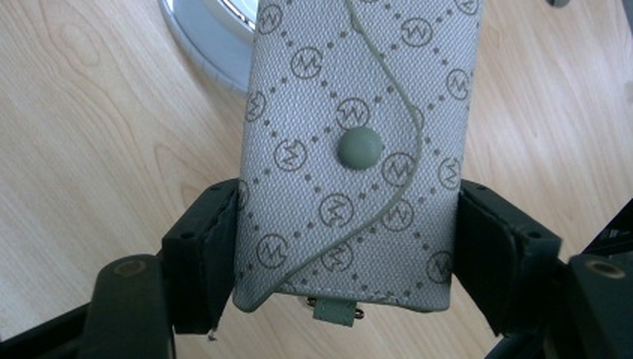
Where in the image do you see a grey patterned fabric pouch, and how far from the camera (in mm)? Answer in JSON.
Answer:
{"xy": [359, 149], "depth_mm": 78}

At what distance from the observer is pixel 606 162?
341 millimetres

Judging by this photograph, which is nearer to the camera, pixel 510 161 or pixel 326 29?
pixel 326 29

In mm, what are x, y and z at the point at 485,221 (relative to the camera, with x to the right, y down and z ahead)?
(39, 10, 75)

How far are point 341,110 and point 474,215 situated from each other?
41 mm

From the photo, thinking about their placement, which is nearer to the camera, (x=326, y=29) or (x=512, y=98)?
(x=326, y=29)

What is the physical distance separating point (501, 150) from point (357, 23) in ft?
0.852

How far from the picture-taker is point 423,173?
8.0 cm

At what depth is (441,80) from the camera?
0.260ft

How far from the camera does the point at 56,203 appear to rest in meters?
0.175

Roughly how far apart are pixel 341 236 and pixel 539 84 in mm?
316

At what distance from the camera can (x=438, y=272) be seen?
0.082 m

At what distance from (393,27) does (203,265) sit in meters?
0.070

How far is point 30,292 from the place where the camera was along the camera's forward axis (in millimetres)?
172

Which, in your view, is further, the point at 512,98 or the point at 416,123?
the point at 512,98

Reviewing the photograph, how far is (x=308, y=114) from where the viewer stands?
0.264ft

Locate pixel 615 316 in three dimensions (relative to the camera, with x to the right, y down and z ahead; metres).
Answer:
(0.047, 0.021, 0.051)

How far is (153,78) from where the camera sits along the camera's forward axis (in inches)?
7.47
